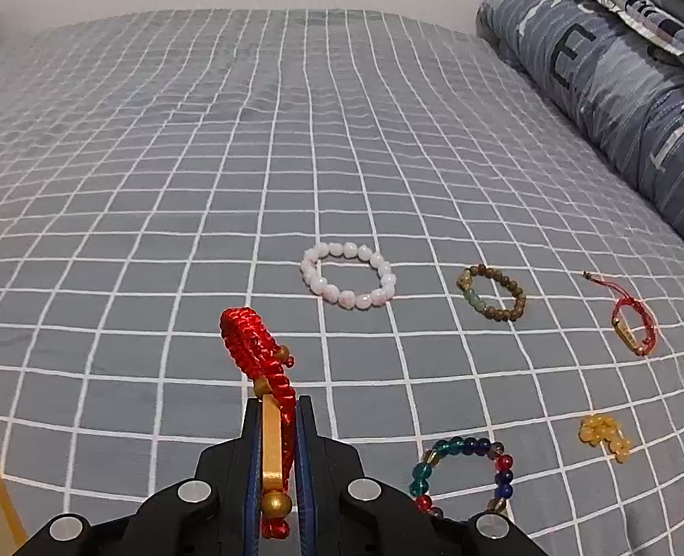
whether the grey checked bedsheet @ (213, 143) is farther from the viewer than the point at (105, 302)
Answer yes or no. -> yes
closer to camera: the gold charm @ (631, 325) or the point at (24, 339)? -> the point at (24, 339)
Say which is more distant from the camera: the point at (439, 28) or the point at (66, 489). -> the point at (439, 28)
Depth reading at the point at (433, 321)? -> 29.2 centimeters
